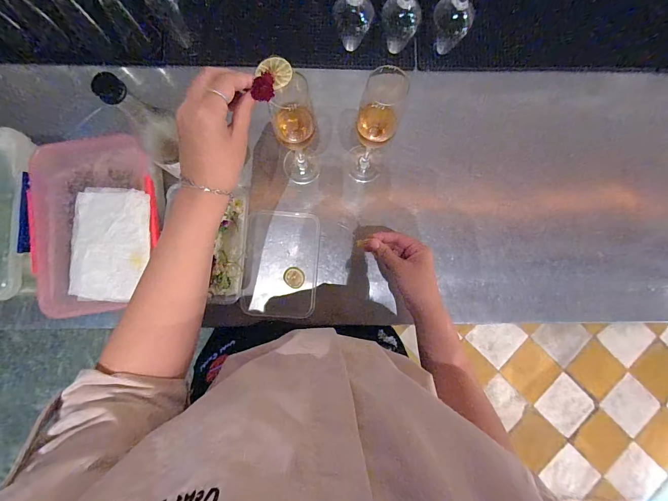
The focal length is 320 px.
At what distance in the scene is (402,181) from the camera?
1.842 feet

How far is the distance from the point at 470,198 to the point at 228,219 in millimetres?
410

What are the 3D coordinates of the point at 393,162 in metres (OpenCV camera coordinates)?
(0.105, -0.155, 0.562)

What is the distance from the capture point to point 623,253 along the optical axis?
545 millimetres

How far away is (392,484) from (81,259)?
18.82 inches

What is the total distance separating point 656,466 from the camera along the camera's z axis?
1.18m

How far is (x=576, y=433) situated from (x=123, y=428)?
157.1 cm

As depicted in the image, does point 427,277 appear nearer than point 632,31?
Yes

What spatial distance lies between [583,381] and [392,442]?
141.1cm

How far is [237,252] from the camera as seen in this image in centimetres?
48.3

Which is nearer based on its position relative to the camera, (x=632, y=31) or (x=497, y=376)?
(x=632, y=31)

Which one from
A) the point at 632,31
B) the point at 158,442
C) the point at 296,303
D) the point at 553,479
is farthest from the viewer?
the point at 553,479

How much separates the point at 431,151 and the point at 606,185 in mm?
322

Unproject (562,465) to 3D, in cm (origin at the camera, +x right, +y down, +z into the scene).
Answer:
(85.6, 80.3, 119.4)

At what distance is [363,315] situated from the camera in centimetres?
54.2

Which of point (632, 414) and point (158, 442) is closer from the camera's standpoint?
point (158, 442)

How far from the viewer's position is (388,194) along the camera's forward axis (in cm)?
56.1

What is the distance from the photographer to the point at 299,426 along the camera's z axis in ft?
0.75

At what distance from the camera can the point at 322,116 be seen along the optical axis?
573mm

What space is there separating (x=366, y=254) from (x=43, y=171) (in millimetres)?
501

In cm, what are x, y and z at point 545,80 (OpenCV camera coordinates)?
(39.0, -31.3, 58.9)

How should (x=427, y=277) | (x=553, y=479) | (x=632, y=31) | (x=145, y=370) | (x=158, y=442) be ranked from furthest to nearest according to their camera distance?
(x=553, y=479) → (x=632, y=31) → (x=427, y=277) → (x=145, y=370) → (x=158, y=442)

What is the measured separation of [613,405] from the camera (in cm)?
122.9
